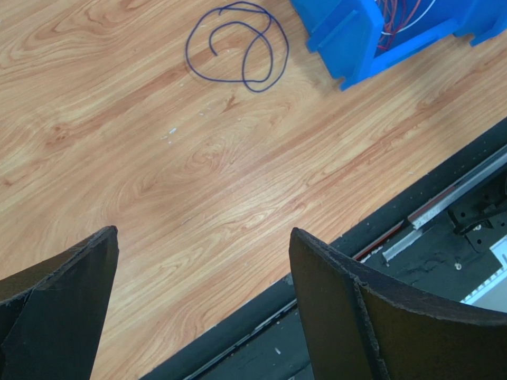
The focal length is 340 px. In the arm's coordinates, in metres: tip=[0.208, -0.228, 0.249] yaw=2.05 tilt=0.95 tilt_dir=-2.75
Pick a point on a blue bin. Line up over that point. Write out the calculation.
Blue bin: pixel (342, 21)
Where the gripper would land: (179, 224)
Offset right in the picture ≈ 0.152 m
Offset up in the picture ≈ 0.201 m
Picture right, in the arm's axes = (cos(yaw), sin(yaw)) = (cos(2.05), sin(2.05)) = (-0.461, 0.887)
Picture up, in the arm's axes = (-sin(yaw), cos(yaw)) = (-0.887, -0.461)
Move = offset right · picture right + offset up · picture up = 0.152 · (-0.461, 0.887) + 0.201 · (-0.887, -0.461) = (-0.248, 0.042) m
New position = tip + move = (0.208, -0.228) + (-0.248, 0.042) = (-0.040, -0.186) m
Length of the move = √((-0.248)² + 0.042²) = 0.252 m
Lined up already (within 0.02 m)? 0.252 ≥ 0.02, so no
